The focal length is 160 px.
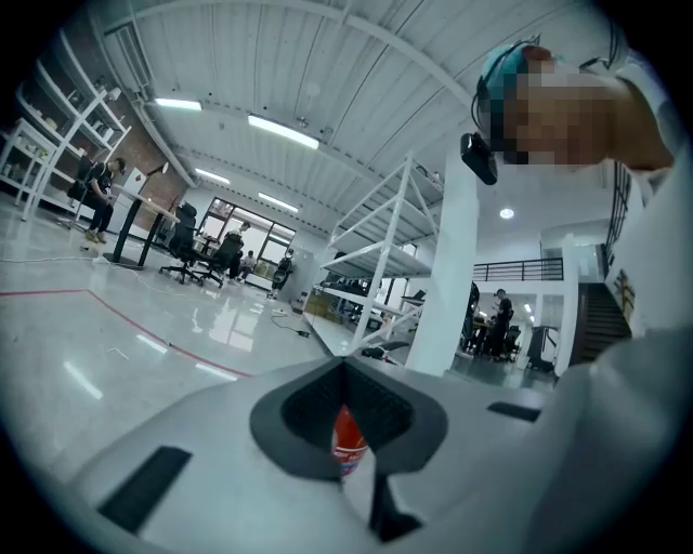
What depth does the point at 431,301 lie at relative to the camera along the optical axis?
3.456ft

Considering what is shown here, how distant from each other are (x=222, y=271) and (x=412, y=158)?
338.5 centimetres

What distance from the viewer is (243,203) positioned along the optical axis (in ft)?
14.541

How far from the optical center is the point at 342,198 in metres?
3.729

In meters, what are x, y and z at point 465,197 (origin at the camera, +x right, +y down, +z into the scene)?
(0.978, -0.649, 1.088)

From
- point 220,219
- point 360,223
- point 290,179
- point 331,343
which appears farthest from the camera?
point 220,219

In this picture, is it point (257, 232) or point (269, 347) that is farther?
point (257, 232)

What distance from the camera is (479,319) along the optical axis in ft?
10.640

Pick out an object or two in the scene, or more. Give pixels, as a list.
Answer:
- red extinguisher (348, 443)

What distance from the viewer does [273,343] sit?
1266mm

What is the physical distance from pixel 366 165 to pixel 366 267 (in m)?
1.947

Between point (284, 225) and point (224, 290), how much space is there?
305.1cm

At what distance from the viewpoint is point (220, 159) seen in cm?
307.5

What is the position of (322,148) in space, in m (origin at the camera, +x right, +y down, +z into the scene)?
(-0.390, -2.094, 2.257)

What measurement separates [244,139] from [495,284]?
30.081ft

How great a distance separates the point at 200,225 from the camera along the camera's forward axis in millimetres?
3978

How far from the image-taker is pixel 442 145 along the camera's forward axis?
5.452 feet

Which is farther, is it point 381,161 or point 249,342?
point 381,161
